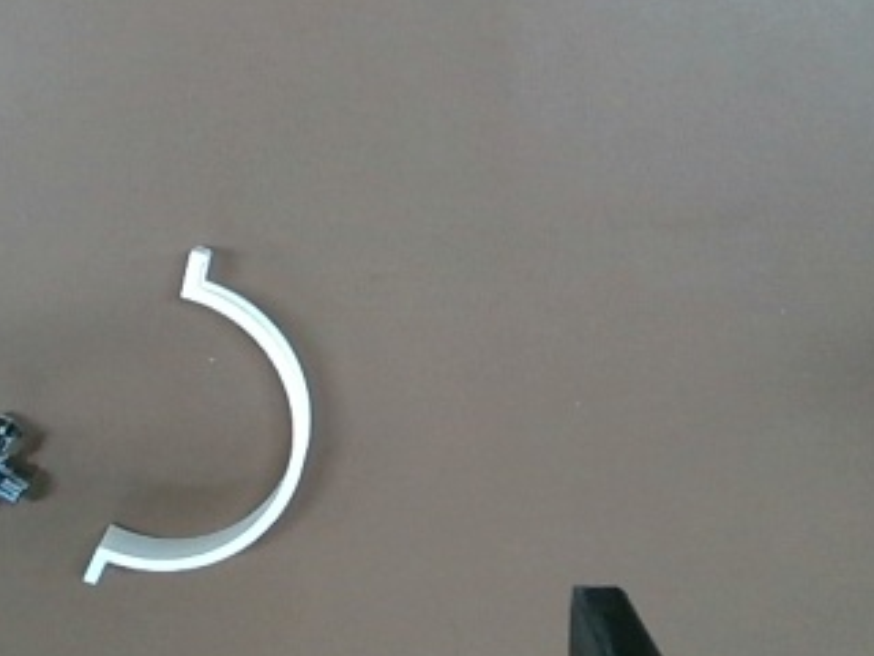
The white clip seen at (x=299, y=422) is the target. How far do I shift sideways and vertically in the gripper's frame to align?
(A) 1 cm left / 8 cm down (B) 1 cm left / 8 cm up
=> (A)
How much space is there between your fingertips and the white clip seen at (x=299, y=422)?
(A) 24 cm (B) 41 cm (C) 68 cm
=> (B)
